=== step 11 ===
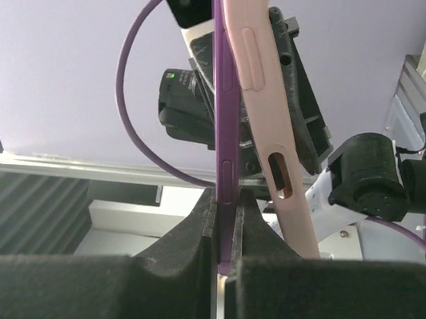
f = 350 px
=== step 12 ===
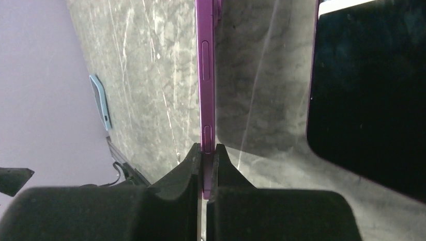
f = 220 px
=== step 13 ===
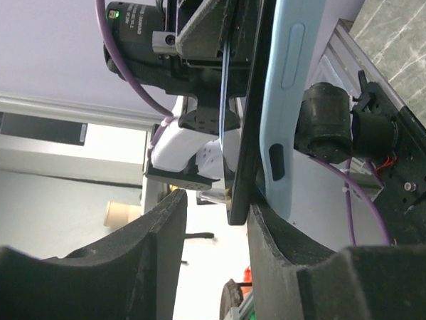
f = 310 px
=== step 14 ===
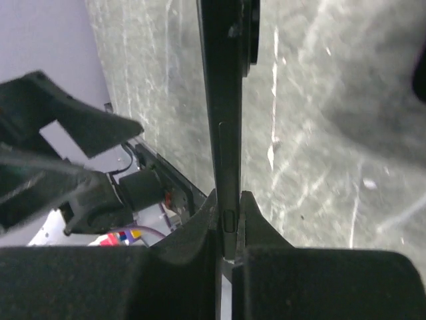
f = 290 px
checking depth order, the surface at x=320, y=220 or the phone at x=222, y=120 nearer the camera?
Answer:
phone at x=222, y=120
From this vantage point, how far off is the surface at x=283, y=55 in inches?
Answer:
7.4
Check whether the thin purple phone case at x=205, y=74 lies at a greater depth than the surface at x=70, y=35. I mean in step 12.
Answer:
no
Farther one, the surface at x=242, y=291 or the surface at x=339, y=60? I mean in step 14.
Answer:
surface at x=339, y=60
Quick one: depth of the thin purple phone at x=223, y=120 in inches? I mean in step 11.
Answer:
4.3
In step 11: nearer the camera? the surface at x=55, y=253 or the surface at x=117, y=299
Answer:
surface at x=117, y=299
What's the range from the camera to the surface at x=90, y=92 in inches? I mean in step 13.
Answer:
26.8
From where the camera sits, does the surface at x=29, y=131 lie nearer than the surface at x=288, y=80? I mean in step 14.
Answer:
no
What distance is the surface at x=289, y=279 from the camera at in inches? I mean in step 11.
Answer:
1.3
